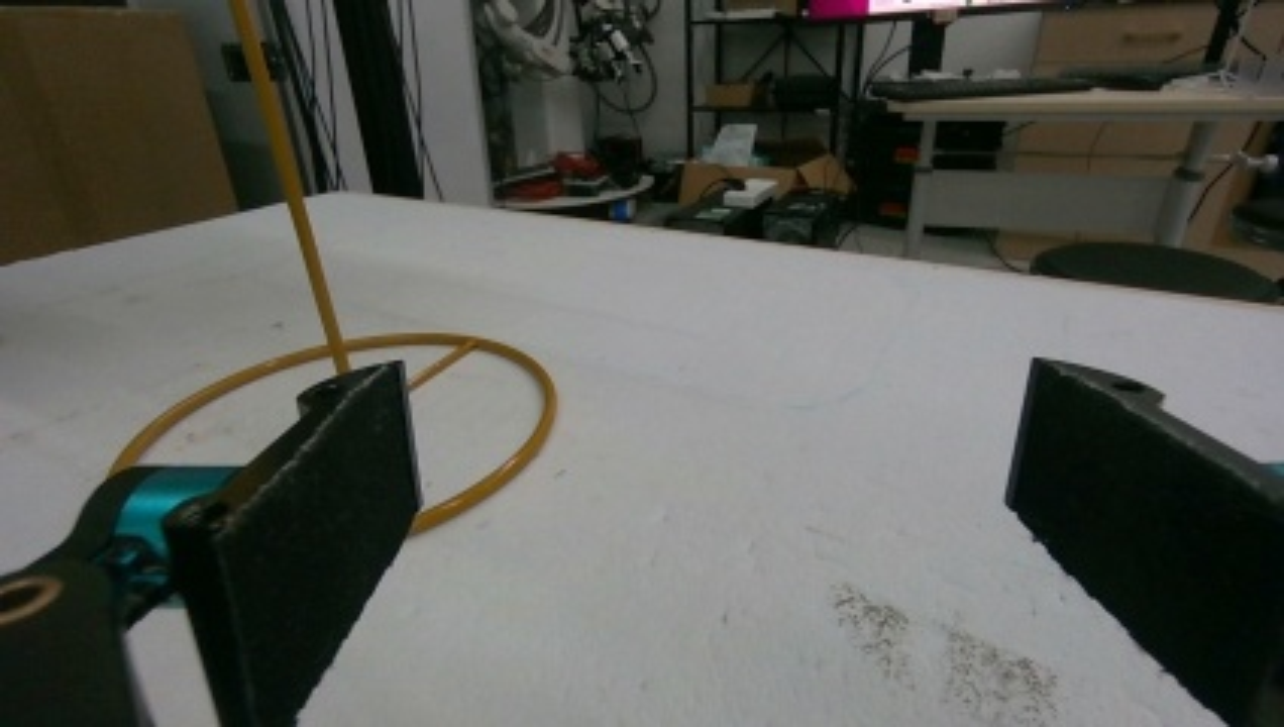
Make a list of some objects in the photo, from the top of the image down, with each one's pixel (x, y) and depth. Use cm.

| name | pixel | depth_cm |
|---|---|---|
| wooden drawer cabinet | [1140, 31] | 177.8 |
| black metal shelf | [788, 43] | 287.9 |
| brown cardboard box | [740, 95] | 270.6 |
| brown cardboard box | [107, 131] | 121.7 |
| brown cardboard box | [794, 162] | 243.4 |
| white desk | [555, 204] | 251.3 |
| white desk | [1158, 210] | 156.3 |
| black stool | [1158, 268] | 101.6 |
| white desk | [767, 483] | 21.2 |

